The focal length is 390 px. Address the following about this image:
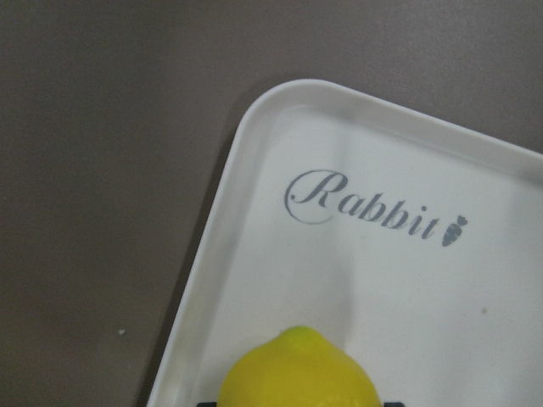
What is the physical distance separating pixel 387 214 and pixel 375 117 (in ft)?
0.153

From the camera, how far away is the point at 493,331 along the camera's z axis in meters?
0.190

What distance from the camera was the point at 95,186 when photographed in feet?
0.587

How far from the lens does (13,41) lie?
18.0cm

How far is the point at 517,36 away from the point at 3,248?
10.69 inches

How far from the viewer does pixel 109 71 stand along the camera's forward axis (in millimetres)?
183

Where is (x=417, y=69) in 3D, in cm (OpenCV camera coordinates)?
(7.2, -6.8, 19.7)

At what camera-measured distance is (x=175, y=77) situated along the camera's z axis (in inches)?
7.30

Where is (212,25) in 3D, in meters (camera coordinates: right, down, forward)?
(-0.028, -0.087, 0.189)

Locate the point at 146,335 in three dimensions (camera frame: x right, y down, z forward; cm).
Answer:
(-5.6, 5.8, 17.6)

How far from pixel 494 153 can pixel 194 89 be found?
146mm

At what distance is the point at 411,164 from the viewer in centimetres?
19.1

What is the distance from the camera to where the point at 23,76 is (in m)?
0.179

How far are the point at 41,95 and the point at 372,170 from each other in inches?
6.18

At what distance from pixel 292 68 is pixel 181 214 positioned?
0.287 feet

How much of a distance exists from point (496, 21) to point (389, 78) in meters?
0.069

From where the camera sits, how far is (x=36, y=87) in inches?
7.07

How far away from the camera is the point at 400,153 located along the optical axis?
19.1 centimetres
